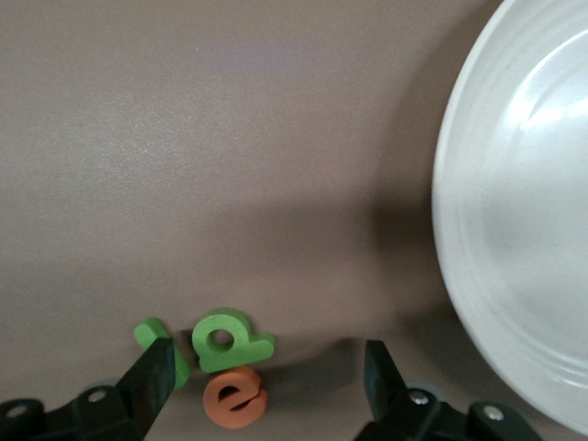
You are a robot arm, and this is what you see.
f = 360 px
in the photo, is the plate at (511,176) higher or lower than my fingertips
The plate at (511,176) is higher in the photo.
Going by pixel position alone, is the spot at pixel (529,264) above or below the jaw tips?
The spot at pixel (529,264) appears above the jaw tips in the frame.
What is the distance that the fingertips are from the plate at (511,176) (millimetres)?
About 127 mm straight-line.
